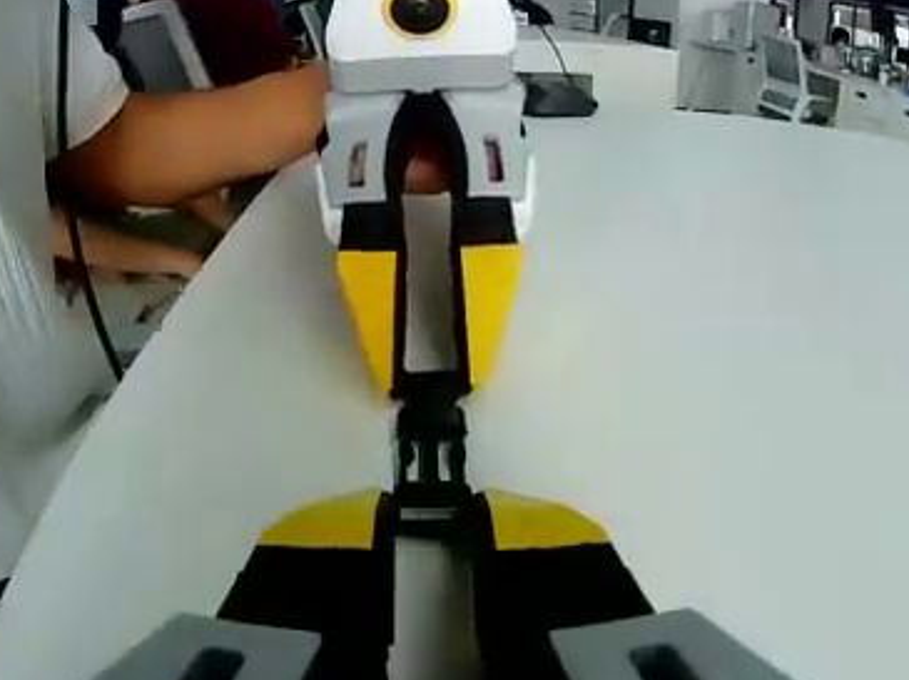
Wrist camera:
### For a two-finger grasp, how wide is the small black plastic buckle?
20mm.

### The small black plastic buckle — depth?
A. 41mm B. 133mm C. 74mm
B

